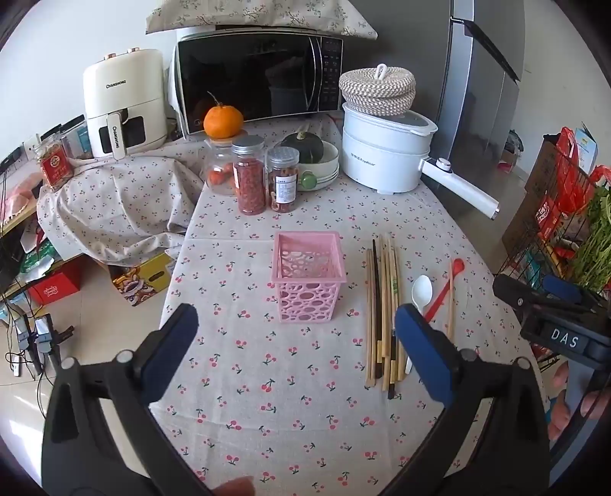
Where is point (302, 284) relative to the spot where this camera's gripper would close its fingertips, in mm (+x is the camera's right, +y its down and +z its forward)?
(7, 10, 102)

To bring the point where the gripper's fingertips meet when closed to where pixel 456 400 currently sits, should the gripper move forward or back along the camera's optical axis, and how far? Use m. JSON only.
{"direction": "back", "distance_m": 0.085}

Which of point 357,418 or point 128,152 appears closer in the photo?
point 357,418

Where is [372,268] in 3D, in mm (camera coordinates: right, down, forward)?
(125, 48, 368)

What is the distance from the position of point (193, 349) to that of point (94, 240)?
491mm

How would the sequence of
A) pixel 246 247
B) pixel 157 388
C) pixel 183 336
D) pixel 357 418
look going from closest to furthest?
pixel 157 388 → pixel 183 336 → pixel 357 418 → pixel 246 247

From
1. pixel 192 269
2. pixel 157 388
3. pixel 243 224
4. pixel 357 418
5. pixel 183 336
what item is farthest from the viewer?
pixel 243 224

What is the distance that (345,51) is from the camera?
0.67 metres

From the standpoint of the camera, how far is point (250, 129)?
590mm

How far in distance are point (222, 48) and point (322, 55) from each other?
0.27m

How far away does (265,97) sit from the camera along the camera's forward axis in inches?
20.59

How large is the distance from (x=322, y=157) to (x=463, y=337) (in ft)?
1.52

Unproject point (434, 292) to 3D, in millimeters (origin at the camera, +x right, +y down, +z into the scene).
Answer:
(230, 87, 331)

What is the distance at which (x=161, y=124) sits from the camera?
502 mm

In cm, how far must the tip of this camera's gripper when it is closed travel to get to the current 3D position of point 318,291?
12.3

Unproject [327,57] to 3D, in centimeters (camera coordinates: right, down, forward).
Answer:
(9.0, -50.3, 50.2)

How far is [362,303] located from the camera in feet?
1.06

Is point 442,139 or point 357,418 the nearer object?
point 357,418

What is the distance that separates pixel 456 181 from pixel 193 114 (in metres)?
0.61

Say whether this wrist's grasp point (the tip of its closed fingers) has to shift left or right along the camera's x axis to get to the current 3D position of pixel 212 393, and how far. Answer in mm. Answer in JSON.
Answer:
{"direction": "left", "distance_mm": 98}

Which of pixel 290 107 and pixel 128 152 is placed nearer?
pixel 128 152

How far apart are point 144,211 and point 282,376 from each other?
0.55 metres

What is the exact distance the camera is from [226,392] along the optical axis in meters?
0.23

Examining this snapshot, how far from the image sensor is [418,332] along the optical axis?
3.26 inches

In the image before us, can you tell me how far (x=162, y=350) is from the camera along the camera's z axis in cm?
7.0

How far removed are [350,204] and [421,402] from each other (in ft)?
1.31

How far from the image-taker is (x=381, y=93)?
1.177ft
